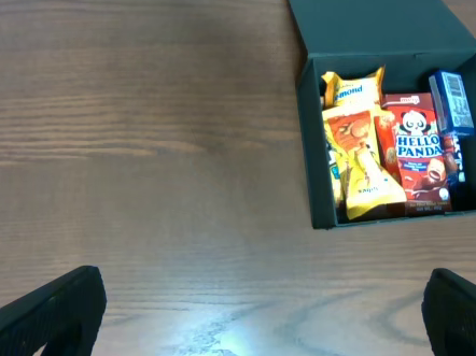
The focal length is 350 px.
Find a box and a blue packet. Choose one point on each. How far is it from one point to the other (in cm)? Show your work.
Box: at (374, 18), depth ≈ 41.9 cm
Blue packet: at (456, 124), depth ≈ 39.1 cm
Gap across the image ≈ 15.4 cm
Depth gap = 41.9 − 39.1 = 2.8 cm
Total distance = √(gap across the image² + depth gap²) = √(15.4² + 2.8²) = 15.7 cm
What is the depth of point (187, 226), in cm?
40.6
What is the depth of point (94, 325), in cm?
9.2
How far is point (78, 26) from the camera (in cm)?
44.3
